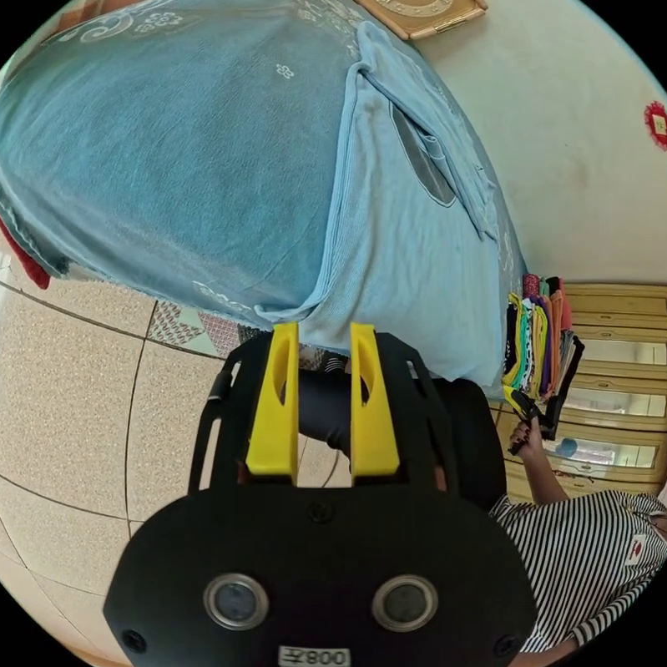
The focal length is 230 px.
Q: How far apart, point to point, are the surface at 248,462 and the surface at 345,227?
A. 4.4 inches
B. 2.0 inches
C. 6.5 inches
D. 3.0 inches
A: C
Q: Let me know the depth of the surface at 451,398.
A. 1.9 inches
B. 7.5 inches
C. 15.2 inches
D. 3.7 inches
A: C
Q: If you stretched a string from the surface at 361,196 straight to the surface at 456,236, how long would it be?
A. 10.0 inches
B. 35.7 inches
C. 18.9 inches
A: A
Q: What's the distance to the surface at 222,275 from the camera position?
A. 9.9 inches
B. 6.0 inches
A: B
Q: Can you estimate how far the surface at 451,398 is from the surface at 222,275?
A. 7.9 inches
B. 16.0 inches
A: B
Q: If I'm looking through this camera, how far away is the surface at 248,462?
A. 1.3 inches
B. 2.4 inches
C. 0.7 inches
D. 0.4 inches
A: B
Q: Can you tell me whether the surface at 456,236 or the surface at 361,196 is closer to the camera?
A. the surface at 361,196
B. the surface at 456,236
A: A
